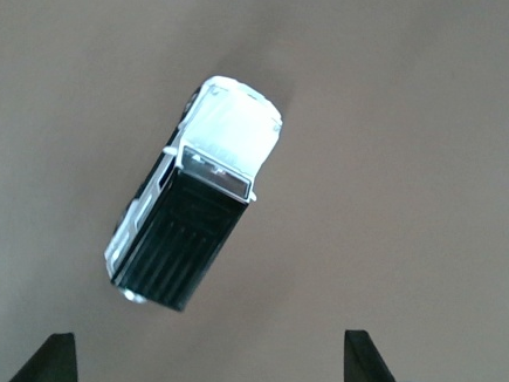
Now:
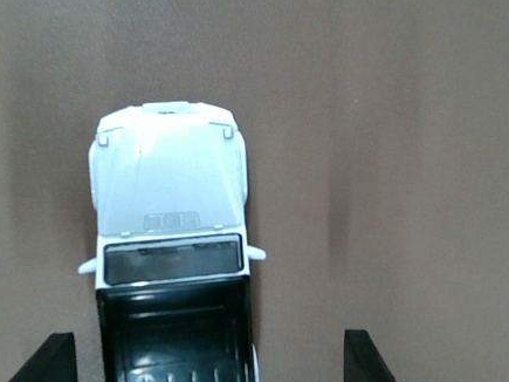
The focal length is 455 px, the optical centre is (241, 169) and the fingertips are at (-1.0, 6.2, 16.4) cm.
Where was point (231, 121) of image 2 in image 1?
[280, 121]
